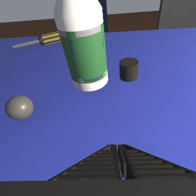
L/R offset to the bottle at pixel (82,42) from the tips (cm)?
3.3 to the left

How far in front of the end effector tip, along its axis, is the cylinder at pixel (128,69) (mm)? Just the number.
117

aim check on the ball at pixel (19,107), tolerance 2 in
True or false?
false

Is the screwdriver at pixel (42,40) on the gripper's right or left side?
left

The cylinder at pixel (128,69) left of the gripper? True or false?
false

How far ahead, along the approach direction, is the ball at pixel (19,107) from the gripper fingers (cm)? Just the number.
6.8

